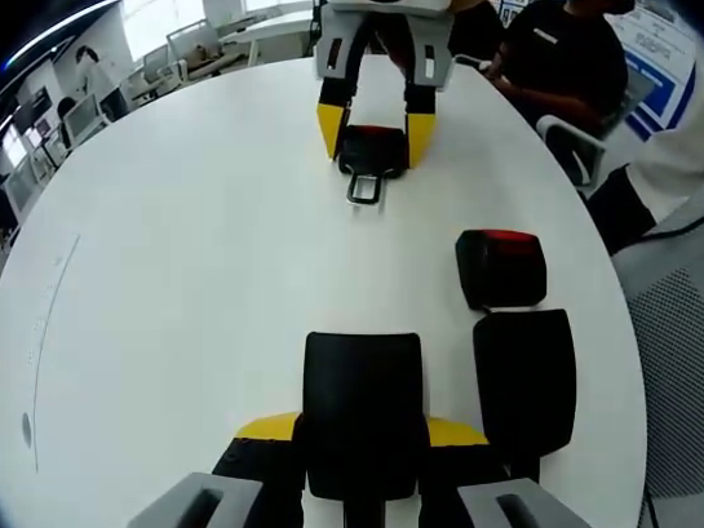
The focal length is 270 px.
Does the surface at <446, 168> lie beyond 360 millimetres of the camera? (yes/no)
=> No.
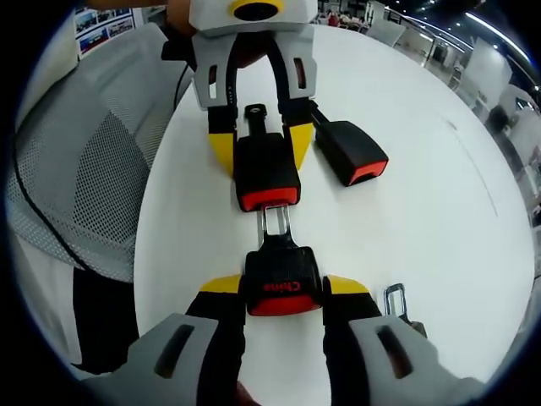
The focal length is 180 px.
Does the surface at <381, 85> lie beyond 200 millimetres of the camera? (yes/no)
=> Yes.
